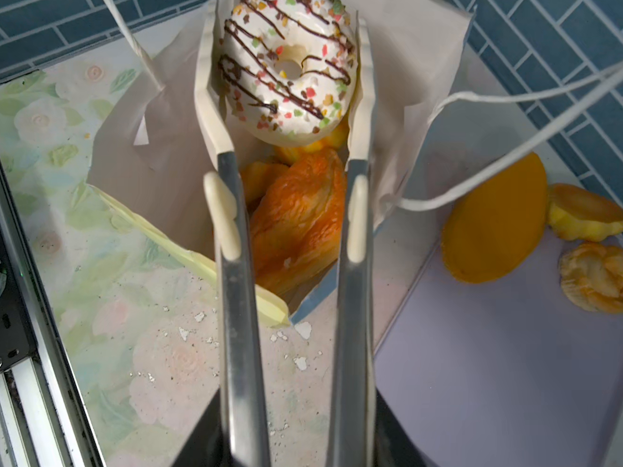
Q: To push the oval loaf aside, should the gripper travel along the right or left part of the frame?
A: Right
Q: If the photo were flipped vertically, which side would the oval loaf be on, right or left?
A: Right
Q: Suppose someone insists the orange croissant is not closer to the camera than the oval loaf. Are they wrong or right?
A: Wrong
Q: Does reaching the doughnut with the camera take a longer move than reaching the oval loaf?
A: No
